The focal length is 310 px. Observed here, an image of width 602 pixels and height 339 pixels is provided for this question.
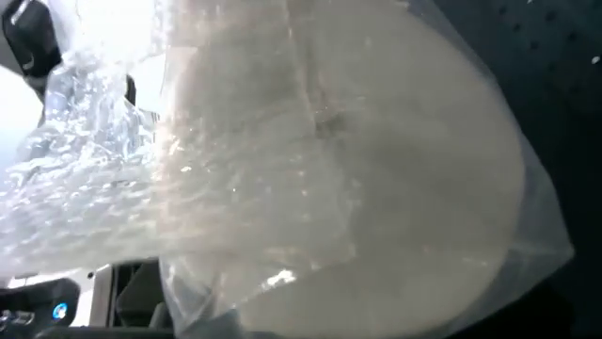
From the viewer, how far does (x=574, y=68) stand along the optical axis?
226 mm

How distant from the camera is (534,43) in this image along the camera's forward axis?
24.7 centimetres

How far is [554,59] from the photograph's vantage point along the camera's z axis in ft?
0.769

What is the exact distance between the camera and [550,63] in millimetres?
235

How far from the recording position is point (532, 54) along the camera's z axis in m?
0.244

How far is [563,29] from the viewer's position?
9.46 inches
